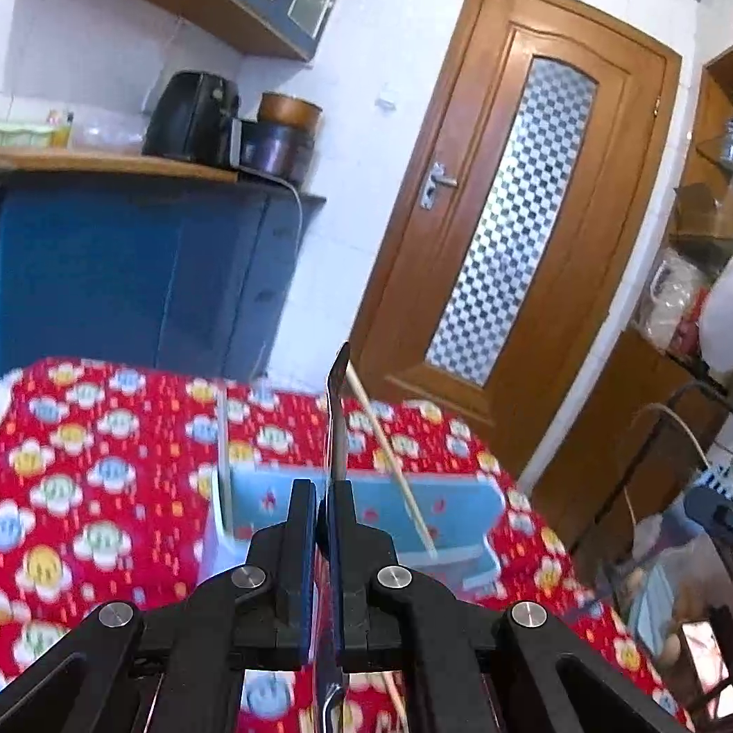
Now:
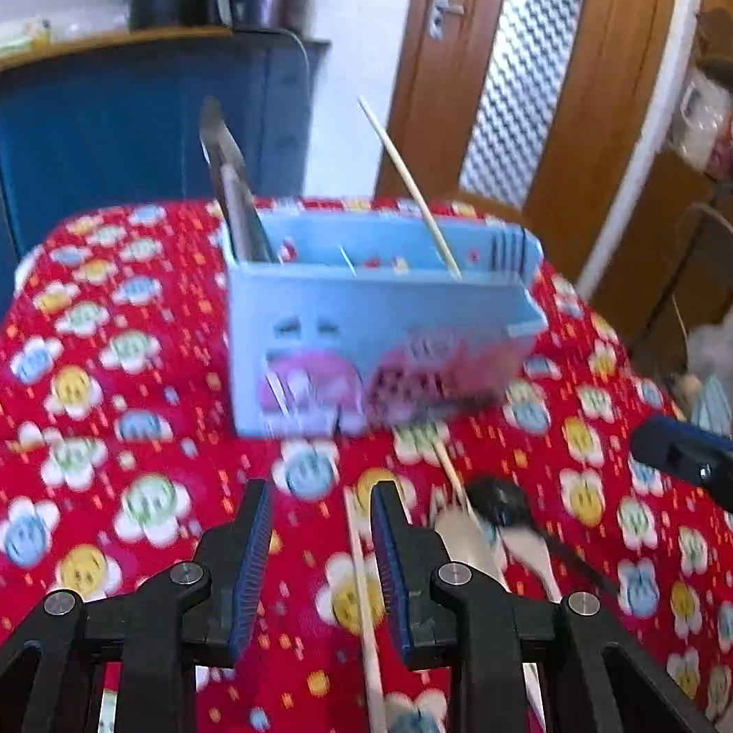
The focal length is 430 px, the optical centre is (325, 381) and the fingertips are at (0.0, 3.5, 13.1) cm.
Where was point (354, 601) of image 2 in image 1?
out of view
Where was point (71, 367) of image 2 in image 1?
[43, 547]
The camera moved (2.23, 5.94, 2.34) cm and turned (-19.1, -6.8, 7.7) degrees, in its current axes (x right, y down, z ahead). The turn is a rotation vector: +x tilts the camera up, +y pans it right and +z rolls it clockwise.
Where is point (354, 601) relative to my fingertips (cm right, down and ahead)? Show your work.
Same point in image 1: out of view, so can't triangulate
Depth by eye ≈ 18.2 cm
Right of the camera ≈ 1.3 cm
Down from the camera ≈ 10.3 cm
From the fingertips = (right, down, depth) - fingertips = (1.3, 10.3, 18.2) - (0.0, 3.5, 13.1) = (1.3, 6.8, 5.1) cm
Between the fingers? no
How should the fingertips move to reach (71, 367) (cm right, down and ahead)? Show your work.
Same point in image 1: (43, 547)
Lens distortion: too large to triangulate
Depth by eye ≈ 25.4 cm
Right of the camera ≈ -17.2 cm
Down from the camera ≈ -0.9 cm
From the fingertips = (right, down, depth) - fingertips = (-17.2, -0.9, 25.4) - (0.0, 3.5, 13.1) = (-17.2, -4.4, 12.3) cm
Between the fingers? no
